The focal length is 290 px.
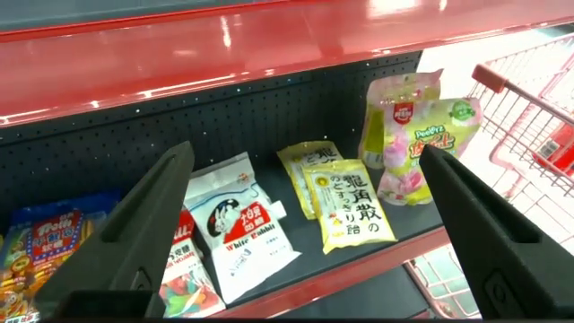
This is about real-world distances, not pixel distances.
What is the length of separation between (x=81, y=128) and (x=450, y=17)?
528 millimetres

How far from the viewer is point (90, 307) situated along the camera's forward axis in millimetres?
61

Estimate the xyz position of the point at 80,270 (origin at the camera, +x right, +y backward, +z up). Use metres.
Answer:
(-0.049, -0.069, -0.025)

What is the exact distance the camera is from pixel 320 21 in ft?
0.560

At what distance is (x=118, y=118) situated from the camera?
1.597 feet

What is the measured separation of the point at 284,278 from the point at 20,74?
42.2cm

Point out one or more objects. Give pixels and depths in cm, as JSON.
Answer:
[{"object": "snack bags", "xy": [349, 202], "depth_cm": 54.8}]

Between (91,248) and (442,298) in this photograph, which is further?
(442,298)

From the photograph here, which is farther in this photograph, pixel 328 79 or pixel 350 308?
pixel 350 308

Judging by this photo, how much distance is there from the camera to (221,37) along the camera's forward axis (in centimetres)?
15.7

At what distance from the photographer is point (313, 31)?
0.563ft

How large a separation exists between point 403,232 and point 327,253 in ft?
0.491

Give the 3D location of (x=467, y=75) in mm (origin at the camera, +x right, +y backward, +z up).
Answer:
(376, -607, 189)

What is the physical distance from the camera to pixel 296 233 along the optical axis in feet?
1.728

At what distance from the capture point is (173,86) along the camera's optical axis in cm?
15.9

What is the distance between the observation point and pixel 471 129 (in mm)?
500

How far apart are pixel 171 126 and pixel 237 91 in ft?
0.440

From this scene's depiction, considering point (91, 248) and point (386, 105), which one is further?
point (386, 105)
